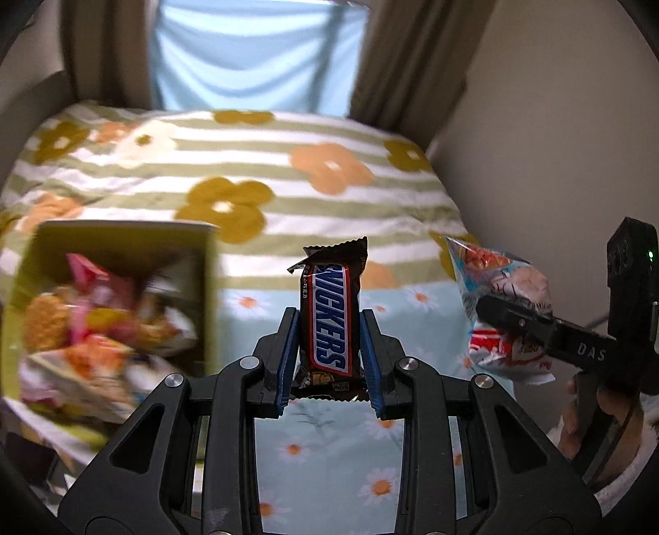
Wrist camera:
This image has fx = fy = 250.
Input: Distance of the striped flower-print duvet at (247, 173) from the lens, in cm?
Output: 78.4 cm
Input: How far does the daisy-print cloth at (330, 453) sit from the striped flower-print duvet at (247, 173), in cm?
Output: 79.8 cm
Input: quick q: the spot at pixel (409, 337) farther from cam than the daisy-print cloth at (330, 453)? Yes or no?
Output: yes
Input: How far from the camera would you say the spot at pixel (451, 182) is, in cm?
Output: 114.6 cm
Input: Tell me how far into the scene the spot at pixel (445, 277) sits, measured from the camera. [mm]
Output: 635 mm
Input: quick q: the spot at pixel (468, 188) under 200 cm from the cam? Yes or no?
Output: yes
